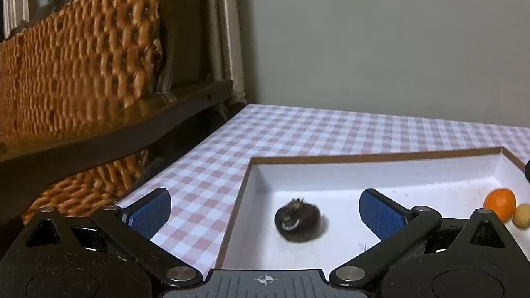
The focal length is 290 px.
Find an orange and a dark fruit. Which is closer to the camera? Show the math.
Orange: at (500, 200), depth ≈ 21.4 cm
Dark fruit: at (297, 221), depth ≈ 24.6 cm
Comparison: 21.4 < 24.6
Closer: orange
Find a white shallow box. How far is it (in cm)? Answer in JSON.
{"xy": [453, 182], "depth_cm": 29.9}
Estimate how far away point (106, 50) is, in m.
0.586
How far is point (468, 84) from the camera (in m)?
0.484
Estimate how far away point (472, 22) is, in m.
0.442
